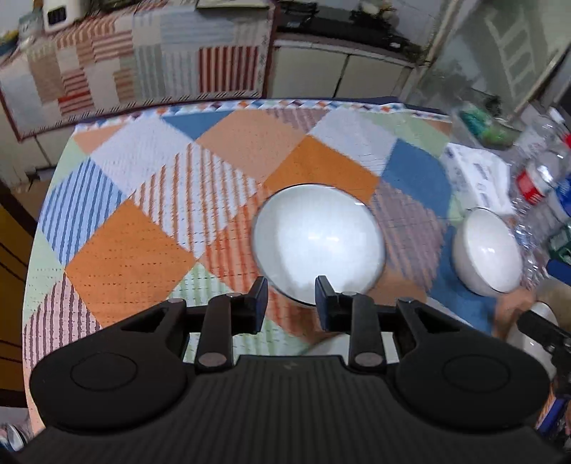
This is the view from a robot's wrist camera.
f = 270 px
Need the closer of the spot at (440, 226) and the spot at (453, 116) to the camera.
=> spot at (440, 226)
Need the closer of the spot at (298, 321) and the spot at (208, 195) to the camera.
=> spot at (298, 321)
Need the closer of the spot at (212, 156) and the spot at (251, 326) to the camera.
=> spot at (251, 326)
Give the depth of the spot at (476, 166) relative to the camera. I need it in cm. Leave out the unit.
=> 33.8
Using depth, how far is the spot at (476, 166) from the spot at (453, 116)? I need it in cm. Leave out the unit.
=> 15.8
